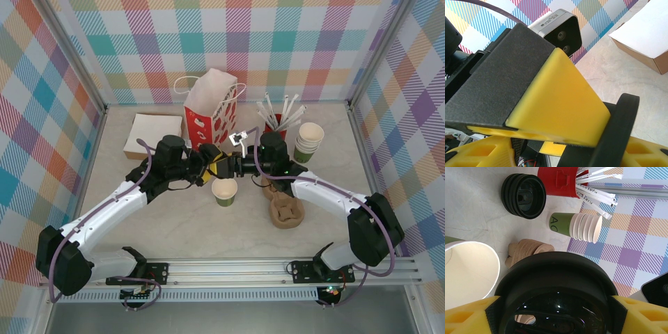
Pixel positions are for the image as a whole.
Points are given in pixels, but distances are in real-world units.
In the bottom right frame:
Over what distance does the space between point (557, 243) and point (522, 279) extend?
1.686 ft

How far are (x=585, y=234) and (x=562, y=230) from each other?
78 mm

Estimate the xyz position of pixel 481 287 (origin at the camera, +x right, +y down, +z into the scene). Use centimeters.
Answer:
(-10.3, 5.1, 19.1)

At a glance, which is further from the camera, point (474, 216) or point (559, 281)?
point (474, 216)

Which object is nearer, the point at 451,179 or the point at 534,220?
the point at 451,179

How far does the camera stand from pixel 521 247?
307mm

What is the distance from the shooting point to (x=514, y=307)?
0.08 m

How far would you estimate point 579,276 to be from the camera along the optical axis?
0.276ft

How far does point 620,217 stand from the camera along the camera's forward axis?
72.0cm

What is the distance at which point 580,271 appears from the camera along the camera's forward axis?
0.09m

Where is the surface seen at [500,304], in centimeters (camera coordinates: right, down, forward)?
(-3.4, 3.4, 8.6)

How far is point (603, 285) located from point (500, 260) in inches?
11.73

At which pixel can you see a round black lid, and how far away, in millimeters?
(556, 285), 75 millimeters

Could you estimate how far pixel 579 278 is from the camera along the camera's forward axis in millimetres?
83

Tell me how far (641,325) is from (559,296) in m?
0.04

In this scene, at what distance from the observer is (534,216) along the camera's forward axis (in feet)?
1.04

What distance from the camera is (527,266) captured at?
0.285 feet

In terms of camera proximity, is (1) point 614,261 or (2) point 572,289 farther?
(1) point 614,261
